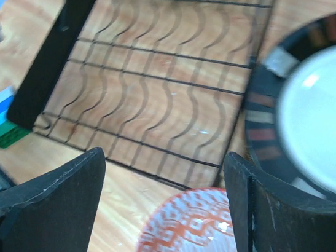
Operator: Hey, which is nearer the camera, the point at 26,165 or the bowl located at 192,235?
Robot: the bowl located at 192,235
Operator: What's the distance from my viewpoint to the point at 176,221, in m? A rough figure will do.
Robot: 0.23 metres
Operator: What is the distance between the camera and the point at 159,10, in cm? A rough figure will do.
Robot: 39 centimetres
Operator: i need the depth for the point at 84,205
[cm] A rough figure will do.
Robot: 12 centimetres
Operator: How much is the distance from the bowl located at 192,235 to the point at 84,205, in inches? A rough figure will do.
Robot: 6 inches
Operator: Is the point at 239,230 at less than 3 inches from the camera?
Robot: no
